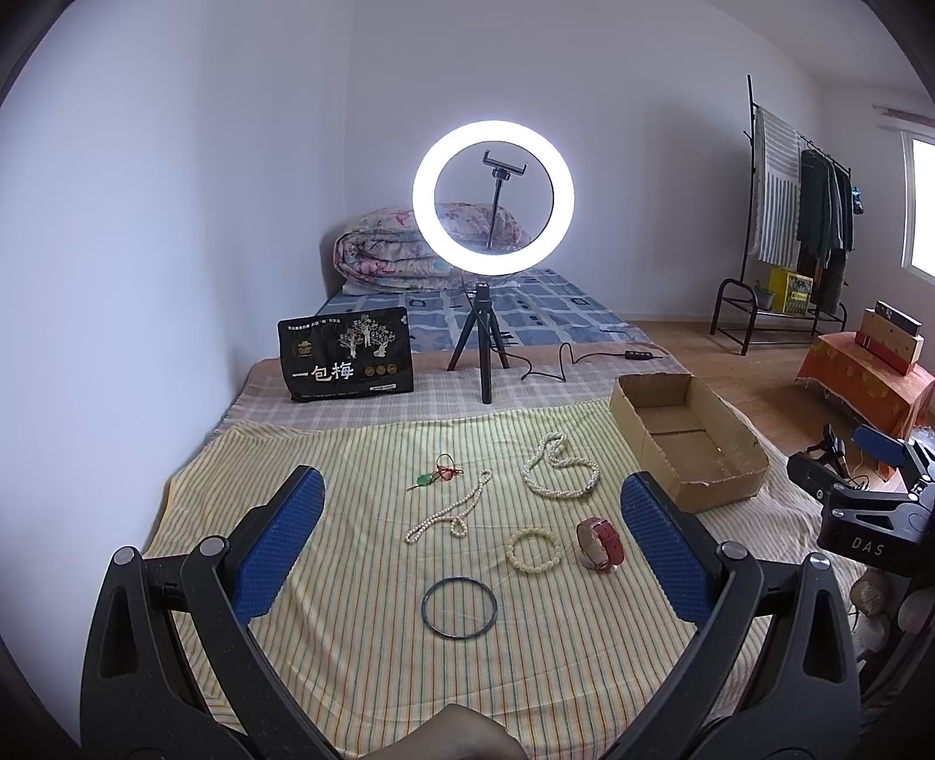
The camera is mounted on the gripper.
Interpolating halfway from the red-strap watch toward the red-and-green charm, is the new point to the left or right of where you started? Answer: left
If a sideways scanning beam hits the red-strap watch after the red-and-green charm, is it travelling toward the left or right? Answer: right
